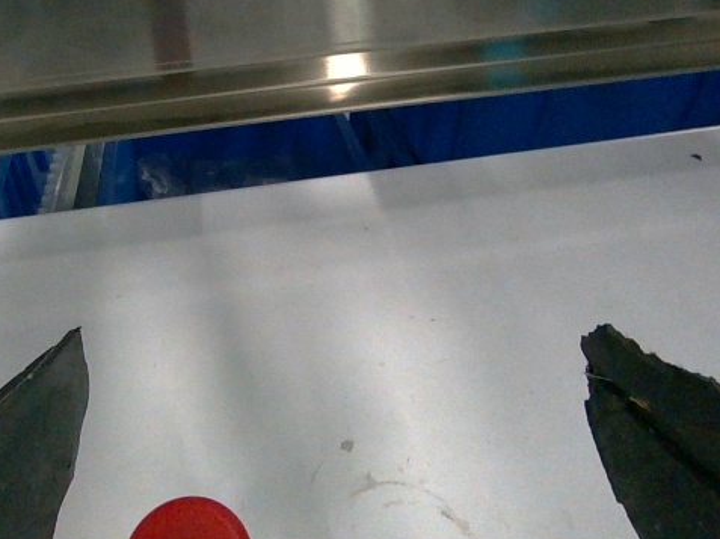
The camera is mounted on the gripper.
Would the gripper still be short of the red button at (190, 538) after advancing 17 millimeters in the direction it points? Yes
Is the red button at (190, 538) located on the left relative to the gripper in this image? Yes
